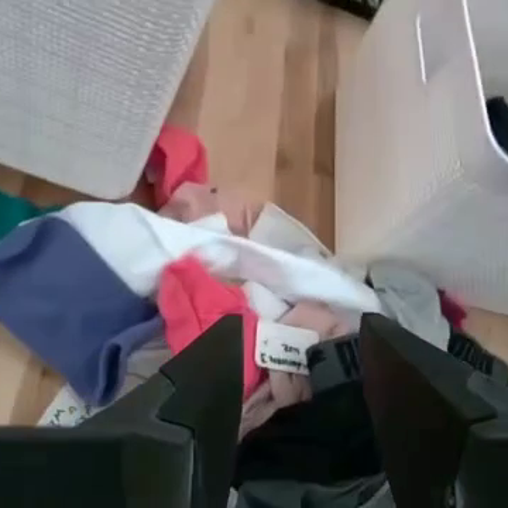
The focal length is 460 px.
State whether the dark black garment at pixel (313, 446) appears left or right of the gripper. My answer: right.
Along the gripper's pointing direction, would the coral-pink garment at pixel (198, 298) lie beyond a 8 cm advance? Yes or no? Yes
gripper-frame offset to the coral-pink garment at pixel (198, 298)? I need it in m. The fingertips will meet the coral-pink garment at pixel (198, 298) after a gripper-frame move of 0.052 m left, 0.088 m down and 0.201 m forward.
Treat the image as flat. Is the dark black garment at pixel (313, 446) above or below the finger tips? The dark black garment at pixel (313, 446) appears below the finger tips in the image.
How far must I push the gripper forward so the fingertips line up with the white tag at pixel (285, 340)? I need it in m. Approximately 0.195 m.
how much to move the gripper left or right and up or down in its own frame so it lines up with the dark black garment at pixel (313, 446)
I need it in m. The in-plane displacement from the gripper axis to the dark black garment at pixel (313, 446) amounts to 0.024 m right and 0.144 m down.
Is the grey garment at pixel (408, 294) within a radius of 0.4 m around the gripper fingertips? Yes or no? Yes
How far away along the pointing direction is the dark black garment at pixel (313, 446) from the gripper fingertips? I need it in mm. Around 117 mm to go.
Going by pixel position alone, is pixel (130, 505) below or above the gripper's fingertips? Pixel (130, 505) appears below the gripper's fingertips in the picture.
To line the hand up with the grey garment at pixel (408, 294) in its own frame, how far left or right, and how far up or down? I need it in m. To line the gripper up with the grey garment at pixel (408, 294) in its own frame, it should move 0.110 m right and 0.099 m down.
